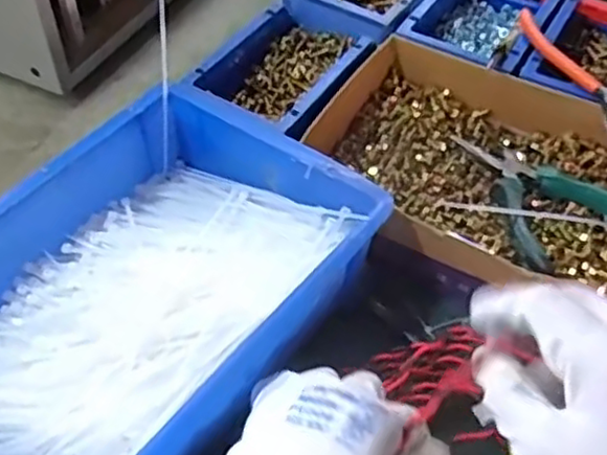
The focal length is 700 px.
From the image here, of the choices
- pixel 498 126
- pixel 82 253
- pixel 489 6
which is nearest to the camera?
pixel 82 253

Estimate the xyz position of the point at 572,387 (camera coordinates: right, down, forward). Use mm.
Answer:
(104, 62, 274)

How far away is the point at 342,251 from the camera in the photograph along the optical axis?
430 millimetres

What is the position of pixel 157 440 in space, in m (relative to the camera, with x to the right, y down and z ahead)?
(-0.075, 0.109, 0.349)

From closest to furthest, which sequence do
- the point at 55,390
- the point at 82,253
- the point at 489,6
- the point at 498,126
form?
1. the point at 55,390
2. the point at 82,253
3. the point at 498,126
4. the point at 489,6

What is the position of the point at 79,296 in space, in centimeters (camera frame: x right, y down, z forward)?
(-14.6, 4.5, 44.5)

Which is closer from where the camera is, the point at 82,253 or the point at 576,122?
the point at 82,253

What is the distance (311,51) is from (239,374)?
33.1cm

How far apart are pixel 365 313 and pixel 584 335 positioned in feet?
0.730

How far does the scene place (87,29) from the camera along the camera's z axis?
2.312 ft

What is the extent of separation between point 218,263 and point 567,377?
253 millimetres

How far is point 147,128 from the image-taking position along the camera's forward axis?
0.520 m

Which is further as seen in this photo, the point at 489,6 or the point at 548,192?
the point at 489,6

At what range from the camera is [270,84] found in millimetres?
600

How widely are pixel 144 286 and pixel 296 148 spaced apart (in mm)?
142

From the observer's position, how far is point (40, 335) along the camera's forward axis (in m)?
0.429

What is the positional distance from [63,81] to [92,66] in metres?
0.041

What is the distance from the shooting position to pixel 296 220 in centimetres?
48.9

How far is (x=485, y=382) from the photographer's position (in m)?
0.316

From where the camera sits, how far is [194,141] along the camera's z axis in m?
0.539

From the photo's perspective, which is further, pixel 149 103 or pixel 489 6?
pixel 489 6

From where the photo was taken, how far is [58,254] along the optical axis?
1.576 ft

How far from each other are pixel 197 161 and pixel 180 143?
0.067ft
